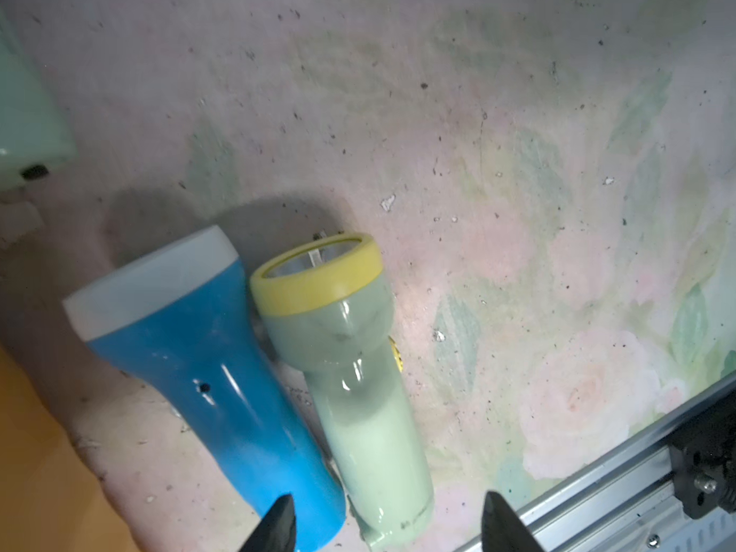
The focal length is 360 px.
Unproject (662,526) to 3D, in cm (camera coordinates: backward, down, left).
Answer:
(-23.0, 16.4, -20.7)

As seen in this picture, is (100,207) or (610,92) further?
(610,92)

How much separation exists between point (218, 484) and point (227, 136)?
0.13m

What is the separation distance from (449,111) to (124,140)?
11.9cm

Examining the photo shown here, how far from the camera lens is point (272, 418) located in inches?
4.78

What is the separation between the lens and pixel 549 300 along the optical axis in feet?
0.58

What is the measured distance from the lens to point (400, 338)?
164mm

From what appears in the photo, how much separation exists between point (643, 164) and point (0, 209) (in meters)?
0.26

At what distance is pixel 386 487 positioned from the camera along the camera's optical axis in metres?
0.14

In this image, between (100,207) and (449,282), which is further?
(449,282)

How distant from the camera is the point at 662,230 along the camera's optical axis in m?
0.19

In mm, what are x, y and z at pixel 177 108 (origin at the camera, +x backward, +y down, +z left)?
(-129, -53, 64)

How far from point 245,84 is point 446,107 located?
0.253 ft

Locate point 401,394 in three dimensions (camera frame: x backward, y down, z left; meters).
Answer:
(-0.137, 0.044, -0.013)

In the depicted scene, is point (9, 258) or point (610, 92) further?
point (610, 92)

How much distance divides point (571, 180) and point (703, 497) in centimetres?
23.3

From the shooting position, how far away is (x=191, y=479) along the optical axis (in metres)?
0.15

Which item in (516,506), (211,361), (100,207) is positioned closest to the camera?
(211,361)

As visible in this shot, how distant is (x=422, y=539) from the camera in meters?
0.19

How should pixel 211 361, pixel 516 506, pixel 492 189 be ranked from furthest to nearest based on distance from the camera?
pixel 516 506 > pixel 492 189 > pixel 211 361

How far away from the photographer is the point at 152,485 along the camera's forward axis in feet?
0.49

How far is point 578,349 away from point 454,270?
0.09 meters

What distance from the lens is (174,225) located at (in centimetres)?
13.6
